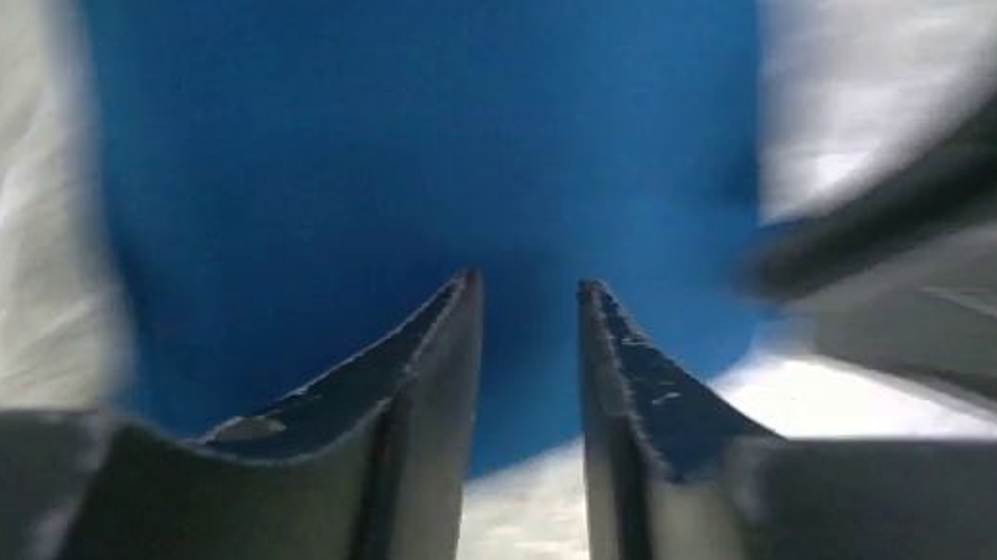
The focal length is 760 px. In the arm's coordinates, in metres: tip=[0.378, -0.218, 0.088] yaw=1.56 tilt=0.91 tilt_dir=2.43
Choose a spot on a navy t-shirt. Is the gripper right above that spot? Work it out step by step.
Navy t-shirt: at (426, 27)
Spot straight below the gripper: (359, 217)
Gap right in the image ≈ 0.019 m
Gap up in the image ≈ 0.050 m
Image right, in the arm's axes = (cos(yaw), sin(yaw)) = (cos(1.56), sin(1.56)) = (0.011, 1.000)
Image up, in the arm's axes = (-sin(yaw), cos(yaw)) = (-1.000, 0.011)
Move = gap right * image right + gap up * image up = 0.019 * (0.011, 1.000) + 0.050 * (-1.000, 0.011) = (-0.050, 0.020) m
Target = tip + move = (0.378, -0.218) + (-0.050, 0.020) = (0.328, -0.198) m
Distance to move = sqrt((-0.050)^2 + 0.020^2) = 0.054 m
Lined up (within 0.02 m)? 0.054 >= 0.02, so no
